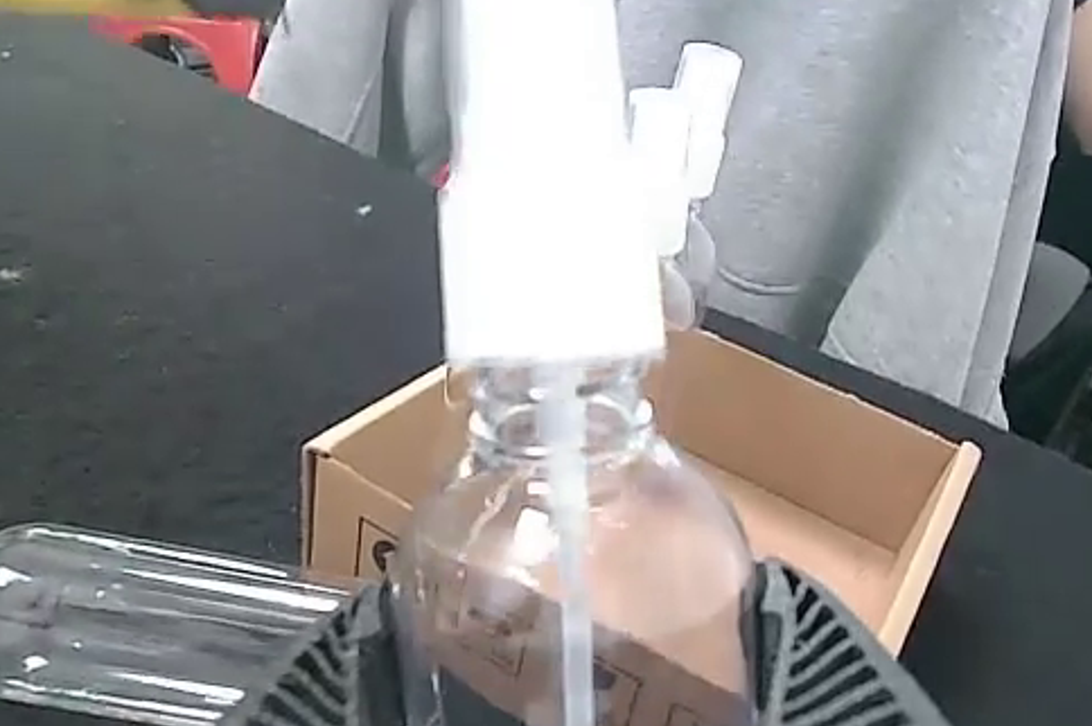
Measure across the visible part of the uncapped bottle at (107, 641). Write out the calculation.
Actual span ≈ 4.1 cm
Opposite edges: (94, 716), (126, 539)
Apparent span = √((126 − 94)² + (716 − 539)²) = 180 px
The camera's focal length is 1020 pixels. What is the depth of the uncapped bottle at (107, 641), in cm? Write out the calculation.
Distance = focal length × actual span / apparent span = 1020 × 4.1 / 180 = 23.2 cm
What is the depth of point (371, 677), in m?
0.113
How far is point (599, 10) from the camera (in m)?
0.108
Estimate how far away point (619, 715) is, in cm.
11.3
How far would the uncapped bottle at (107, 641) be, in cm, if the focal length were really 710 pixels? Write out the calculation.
Distance = focal length × actual span / apparent span = 710 × 4.1 / 180 = 16.2 cm
